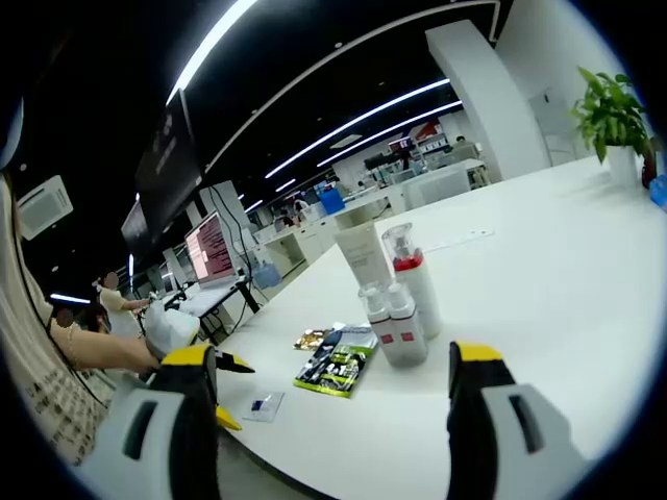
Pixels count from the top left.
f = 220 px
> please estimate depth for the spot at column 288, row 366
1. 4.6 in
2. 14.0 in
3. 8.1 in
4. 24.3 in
2
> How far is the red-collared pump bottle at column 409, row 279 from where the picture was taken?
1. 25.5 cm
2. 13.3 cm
1
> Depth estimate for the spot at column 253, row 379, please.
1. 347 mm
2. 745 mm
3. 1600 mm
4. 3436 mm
1
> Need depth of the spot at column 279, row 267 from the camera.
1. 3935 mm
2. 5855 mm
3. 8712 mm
1
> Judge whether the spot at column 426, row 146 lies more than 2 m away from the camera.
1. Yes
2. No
1
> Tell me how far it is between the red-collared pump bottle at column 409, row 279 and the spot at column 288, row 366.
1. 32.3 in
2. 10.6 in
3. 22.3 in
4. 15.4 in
2
